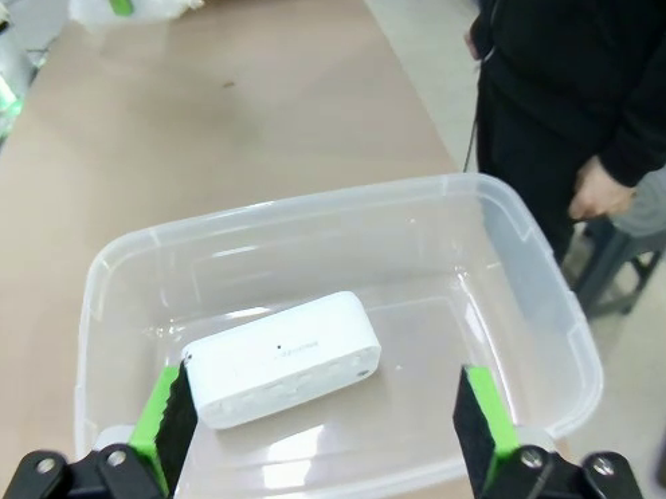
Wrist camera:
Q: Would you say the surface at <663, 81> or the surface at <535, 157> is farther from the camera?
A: surface at <535, 157>
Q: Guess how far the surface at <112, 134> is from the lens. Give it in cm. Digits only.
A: 58.5
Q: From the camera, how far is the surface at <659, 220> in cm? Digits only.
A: 108.5
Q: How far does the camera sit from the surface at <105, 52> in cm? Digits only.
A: 73.1
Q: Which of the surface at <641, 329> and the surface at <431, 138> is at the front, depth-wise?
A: surface at <431, 138>
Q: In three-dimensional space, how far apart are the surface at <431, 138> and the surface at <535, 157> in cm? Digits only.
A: 21.1
